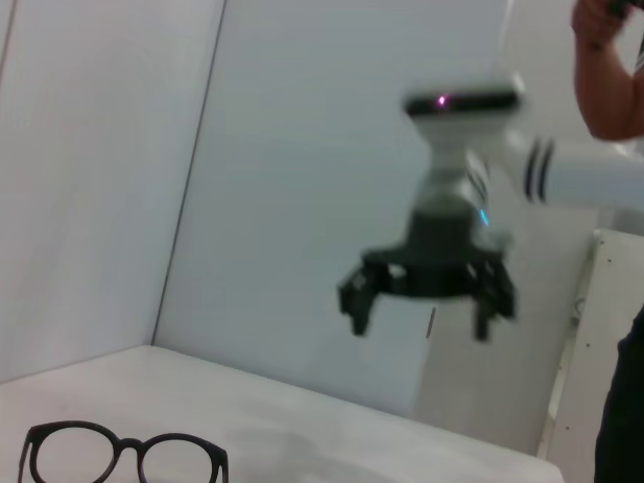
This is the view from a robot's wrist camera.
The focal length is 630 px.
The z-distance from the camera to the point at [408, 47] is 88.8 centimeters.
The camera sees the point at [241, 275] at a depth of 91.6 centimeters.
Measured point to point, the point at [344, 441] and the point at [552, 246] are 144.0 centimeters apart.
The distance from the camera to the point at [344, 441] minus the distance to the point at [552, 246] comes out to -125.5 centimeters.
